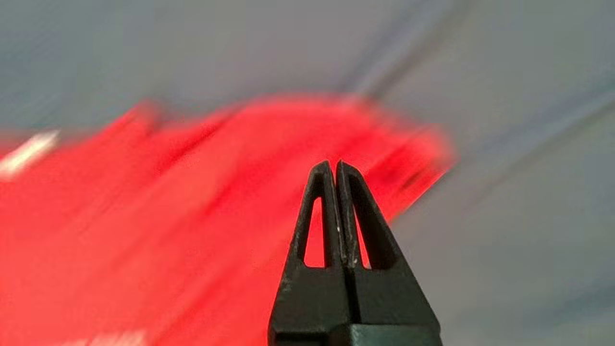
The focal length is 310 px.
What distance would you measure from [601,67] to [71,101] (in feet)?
1.429

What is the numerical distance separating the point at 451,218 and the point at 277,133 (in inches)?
6.01

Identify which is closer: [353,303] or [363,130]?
[353,303]

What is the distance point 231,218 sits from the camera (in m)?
0.252

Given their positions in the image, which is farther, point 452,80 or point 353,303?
point 452,80

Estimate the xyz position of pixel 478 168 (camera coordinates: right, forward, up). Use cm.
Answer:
(13.2, 23.9, 0.4)

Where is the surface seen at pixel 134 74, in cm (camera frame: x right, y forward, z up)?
(-15.3, 27.1, 8.7)

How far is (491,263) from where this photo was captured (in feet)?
0.769

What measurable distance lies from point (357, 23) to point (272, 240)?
0.613 ft

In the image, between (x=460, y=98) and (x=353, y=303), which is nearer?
(x=353, y=303)

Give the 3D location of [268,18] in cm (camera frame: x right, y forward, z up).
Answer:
(-3.3, 25.8, 13.0)

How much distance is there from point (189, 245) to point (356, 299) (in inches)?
8.43

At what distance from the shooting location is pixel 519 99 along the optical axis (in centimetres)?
23.6

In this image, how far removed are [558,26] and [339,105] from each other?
17.6 cm

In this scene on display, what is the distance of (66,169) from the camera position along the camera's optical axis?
27.2cm

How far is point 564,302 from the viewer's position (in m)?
0.225

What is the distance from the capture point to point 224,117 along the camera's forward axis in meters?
0.260

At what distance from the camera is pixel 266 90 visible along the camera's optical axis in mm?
257

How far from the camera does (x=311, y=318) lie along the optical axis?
0.070m

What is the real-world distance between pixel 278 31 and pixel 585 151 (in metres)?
0.254

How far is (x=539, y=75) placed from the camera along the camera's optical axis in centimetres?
23.4
